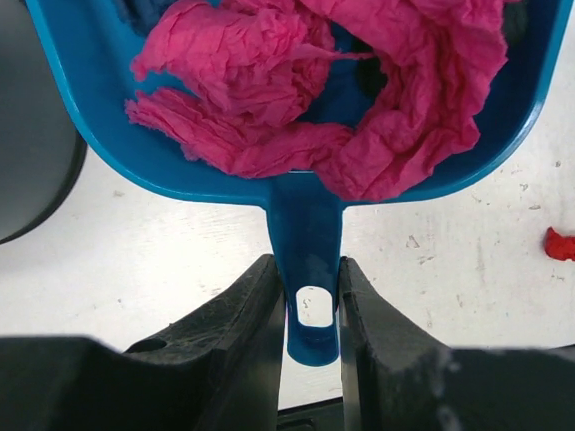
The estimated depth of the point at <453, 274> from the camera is 40.6 centimeters.
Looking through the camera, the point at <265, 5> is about 9.4 centimeters away.
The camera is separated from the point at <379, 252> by 39.9 centimeters.
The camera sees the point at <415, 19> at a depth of 8.6 centimeters.
